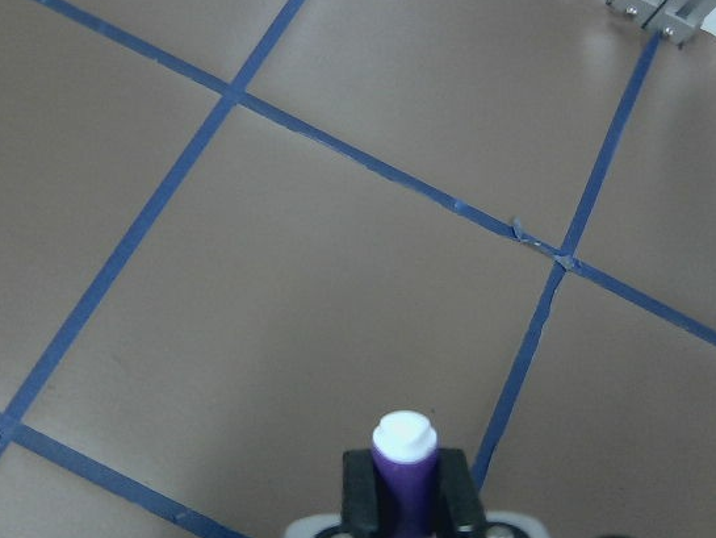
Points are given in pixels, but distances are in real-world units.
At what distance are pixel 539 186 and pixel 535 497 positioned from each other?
201mm

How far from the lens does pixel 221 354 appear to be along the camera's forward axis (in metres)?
0.351

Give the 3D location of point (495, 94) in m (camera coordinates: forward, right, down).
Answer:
(0.435, 0.098, -0.125)

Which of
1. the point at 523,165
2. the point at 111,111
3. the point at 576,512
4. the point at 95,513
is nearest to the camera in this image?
the point at 95,513

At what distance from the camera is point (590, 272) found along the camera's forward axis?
15.87 inches

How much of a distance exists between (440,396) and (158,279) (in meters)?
0.181

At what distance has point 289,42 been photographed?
0.422m

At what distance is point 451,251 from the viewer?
39.2 centimetres

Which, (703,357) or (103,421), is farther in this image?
(703,357)

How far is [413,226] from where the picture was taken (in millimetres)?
394

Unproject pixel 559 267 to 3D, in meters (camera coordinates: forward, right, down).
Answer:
(0.401, 0.132, -0.001)

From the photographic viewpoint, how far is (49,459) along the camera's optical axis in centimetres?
32.0

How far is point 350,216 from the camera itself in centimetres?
38.9

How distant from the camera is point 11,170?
0.364 metres

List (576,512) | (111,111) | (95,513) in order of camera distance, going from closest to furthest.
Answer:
(95,513)
(576,512)
(111,111)

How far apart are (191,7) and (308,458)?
0.309 m

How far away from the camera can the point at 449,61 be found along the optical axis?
0.438 meters

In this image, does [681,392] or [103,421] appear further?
[681,392]

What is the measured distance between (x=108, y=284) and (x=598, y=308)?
0.998ft

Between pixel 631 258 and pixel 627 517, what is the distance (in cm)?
16.4

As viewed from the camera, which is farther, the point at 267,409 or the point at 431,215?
the point at 431,215

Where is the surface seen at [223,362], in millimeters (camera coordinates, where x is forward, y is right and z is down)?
(349, -77, 54)

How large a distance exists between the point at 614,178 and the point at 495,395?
181mm
